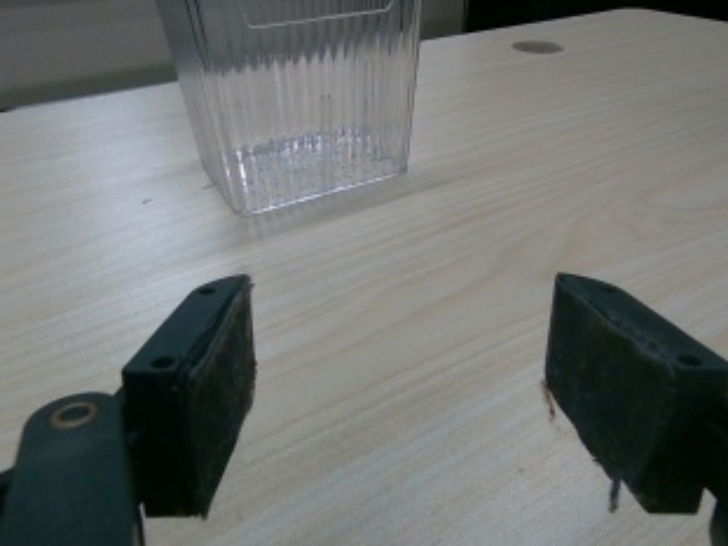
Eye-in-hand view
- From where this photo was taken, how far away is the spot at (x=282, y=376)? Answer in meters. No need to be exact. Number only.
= 0.16
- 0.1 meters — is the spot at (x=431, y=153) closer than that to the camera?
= nope
